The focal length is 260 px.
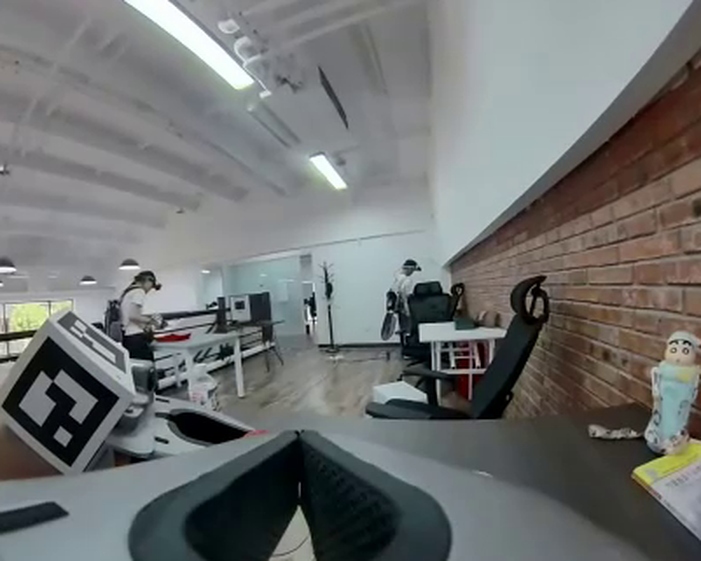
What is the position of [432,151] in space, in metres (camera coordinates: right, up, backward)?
(1.174, 1.794, -3.534)

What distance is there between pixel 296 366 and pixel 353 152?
349.9cm

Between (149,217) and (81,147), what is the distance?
240.4 cm

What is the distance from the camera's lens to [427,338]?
1862mm

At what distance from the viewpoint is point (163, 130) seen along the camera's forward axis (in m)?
2.865

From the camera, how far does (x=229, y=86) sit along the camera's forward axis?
238.4cm

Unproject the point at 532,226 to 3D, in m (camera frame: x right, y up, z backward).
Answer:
(0.914, 0.278, -1.230)

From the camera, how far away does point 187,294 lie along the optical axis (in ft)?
17.186

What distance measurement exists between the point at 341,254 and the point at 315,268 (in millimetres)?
601

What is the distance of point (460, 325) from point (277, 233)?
4.427 m

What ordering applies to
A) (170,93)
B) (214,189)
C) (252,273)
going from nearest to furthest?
(170,93)
(214,189)
(252,273)

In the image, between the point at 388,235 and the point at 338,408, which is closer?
the point at 338,408

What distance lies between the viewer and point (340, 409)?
7.785 ft

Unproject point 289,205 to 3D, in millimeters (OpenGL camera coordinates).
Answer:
(-1267, 1622, -5436)

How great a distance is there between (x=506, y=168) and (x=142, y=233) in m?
6.737

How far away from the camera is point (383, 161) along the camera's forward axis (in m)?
4.299

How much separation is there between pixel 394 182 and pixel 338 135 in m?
2.490

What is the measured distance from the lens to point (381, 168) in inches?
179.68

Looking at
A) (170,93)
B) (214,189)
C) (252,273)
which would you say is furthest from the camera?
(252,273)

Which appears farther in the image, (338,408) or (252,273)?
(252,273)

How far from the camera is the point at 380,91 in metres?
2.644

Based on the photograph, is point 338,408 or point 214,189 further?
point 214,189

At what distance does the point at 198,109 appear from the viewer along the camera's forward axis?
8.521ft
